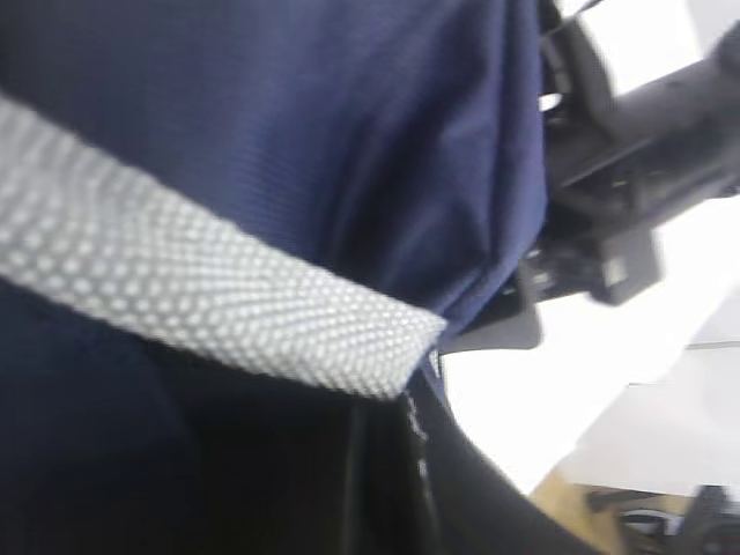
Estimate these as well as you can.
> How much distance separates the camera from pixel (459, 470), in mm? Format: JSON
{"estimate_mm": 79}
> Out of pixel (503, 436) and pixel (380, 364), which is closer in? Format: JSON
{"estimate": "pixel (380, 364)"}
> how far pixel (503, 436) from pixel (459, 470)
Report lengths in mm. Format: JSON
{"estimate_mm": 336}
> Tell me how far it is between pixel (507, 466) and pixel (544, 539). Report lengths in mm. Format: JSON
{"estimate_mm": 352}
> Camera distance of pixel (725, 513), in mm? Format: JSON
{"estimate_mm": 577}
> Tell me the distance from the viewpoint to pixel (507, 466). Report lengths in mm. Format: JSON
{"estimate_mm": 389}
